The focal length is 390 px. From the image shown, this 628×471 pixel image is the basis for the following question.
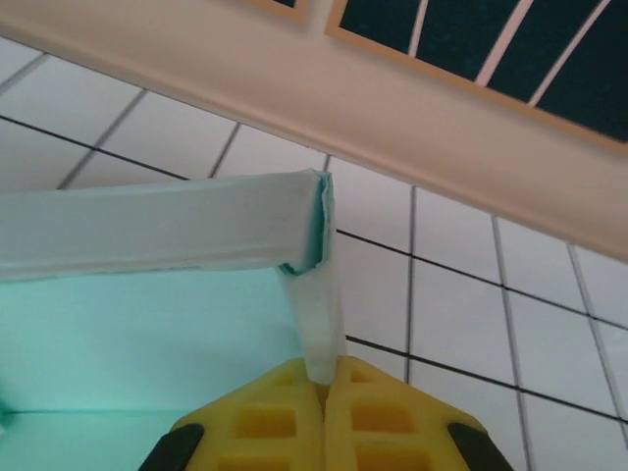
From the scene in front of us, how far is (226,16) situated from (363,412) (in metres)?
0.388

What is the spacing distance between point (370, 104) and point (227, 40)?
0.156 m

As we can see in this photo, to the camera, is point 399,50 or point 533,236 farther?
point 533,236

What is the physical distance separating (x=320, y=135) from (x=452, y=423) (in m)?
0.398

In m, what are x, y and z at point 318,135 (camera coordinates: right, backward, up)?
(0.005, -0.432, 0.115)

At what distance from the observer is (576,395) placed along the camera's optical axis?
33.0 cm

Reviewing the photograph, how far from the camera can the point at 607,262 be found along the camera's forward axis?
45.1cm

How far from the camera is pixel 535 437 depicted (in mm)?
297

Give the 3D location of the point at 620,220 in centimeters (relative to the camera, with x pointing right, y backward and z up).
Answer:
(35.8, -44.8, 2.3)

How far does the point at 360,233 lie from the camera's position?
0.366 m

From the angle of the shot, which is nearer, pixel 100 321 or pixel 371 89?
pixel 100 321

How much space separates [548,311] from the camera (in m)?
0.377

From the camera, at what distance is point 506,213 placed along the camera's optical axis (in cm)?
45.2

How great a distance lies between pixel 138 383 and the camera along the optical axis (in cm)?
15.1

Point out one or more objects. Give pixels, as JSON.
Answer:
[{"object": "folded wall", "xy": [167, 225]}]

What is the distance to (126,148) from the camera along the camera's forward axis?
343 millimetres

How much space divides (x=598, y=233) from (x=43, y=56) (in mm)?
642

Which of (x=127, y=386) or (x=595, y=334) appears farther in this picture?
(x=595, y=334)
